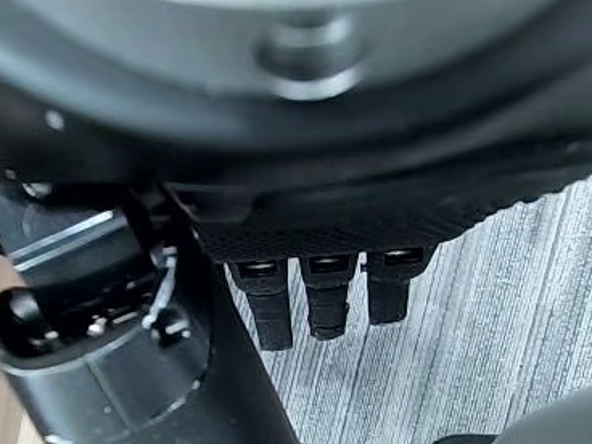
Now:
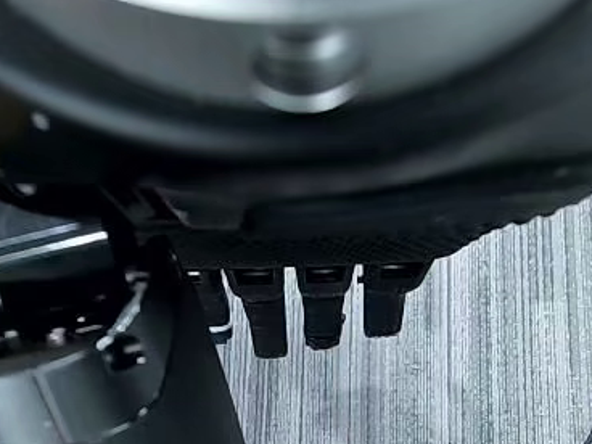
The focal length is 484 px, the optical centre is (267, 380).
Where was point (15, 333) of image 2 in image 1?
on the gripper
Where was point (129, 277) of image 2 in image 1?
on the gripper
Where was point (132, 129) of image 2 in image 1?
on the gripper
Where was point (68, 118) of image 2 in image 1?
on the gripper
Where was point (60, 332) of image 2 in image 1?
on the gripper
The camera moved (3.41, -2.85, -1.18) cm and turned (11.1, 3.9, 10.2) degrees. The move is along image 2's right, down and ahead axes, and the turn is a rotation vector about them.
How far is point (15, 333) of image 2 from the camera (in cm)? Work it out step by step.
Same point in image 1: it moves with the camera, so can't triangulate
Depth by eye ~ 6.0 cm
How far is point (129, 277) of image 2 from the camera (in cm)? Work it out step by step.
Same point in image 1: it moves with the camera, so can't triangulate
Depth by eye ~ 6.1 cm
